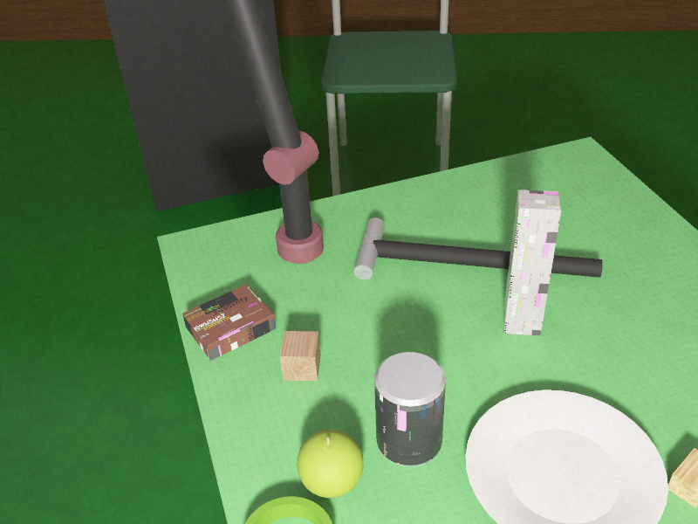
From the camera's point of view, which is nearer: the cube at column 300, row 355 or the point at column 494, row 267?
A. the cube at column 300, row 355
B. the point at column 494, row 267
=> A
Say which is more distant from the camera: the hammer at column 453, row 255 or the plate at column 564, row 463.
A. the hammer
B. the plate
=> A
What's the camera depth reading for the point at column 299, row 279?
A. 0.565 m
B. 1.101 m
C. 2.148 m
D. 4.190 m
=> B
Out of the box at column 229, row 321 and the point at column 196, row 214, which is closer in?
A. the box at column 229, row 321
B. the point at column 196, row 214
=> A
